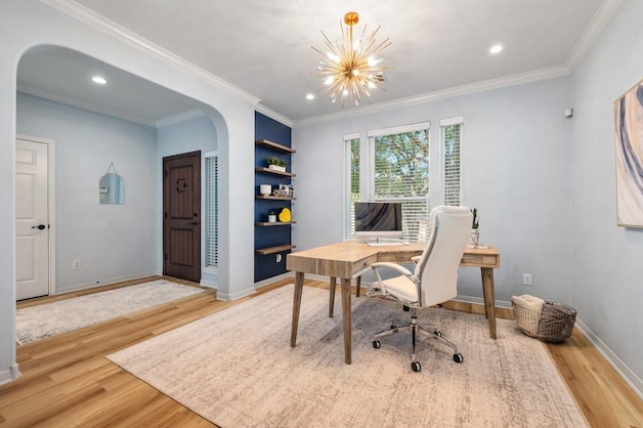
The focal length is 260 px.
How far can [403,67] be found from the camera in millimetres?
2954

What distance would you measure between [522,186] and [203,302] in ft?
13.7

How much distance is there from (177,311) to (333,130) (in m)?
3.43

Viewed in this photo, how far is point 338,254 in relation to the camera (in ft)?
7.62

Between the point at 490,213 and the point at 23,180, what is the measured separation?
6087 millimetres

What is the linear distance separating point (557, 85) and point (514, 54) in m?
0.73

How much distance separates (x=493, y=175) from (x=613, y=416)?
246 cm

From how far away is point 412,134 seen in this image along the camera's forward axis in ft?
12.4

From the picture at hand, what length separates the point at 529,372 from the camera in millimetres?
1856

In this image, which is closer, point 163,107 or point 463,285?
point 463,285

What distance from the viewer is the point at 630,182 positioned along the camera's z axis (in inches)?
69.3

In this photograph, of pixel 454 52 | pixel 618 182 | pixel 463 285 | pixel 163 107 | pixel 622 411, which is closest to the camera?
pixel 622 411

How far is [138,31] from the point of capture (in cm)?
240

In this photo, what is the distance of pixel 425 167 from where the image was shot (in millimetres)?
3672

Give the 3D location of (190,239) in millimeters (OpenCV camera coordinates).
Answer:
(-2228, 430, 4517)

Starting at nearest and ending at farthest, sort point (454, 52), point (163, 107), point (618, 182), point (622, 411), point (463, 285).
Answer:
point (622, 411) < point (618, 182) < point (454, 52) < point (463, 285) < point (163, 107)

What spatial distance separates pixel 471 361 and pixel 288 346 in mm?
1452

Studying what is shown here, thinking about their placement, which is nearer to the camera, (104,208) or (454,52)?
(454,52)

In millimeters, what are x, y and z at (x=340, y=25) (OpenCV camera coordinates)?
(165, -1629, 2277)

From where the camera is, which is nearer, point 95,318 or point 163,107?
point 95,318

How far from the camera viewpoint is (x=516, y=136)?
315cm

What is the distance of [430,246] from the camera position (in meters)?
1.90

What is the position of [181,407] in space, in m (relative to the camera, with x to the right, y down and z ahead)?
(-0.83, 1.15, 1.57)
